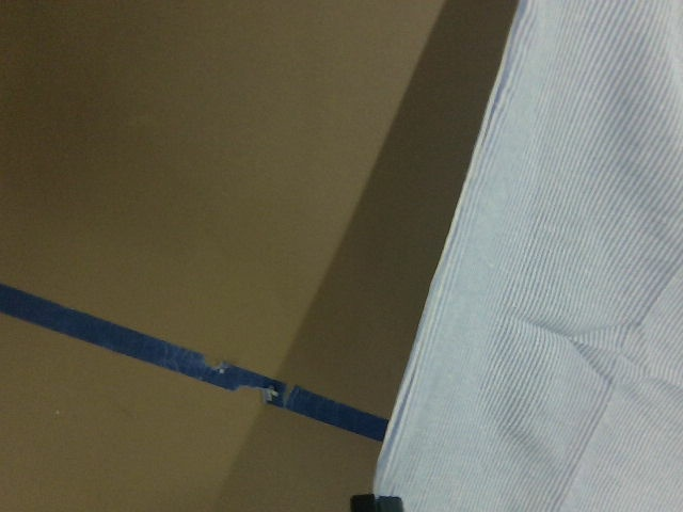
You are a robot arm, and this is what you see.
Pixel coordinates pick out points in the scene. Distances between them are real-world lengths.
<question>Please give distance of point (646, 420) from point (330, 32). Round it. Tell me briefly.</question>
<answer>Just about 9 inches.</answer>
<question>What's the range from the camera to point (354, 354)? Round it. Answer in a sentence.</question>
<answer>I'd say 8 inches.</answer>
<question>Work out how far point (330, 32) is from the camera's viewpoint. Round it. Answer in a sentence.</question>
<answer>I'd estimate 7 inches.</answer>
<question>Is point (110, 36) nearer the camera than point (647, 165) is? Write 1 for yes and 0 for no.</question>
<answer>1</answer>
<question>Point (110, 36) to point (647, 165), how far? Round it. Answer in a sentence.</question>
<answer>The distance is about 9 inches.</answer>
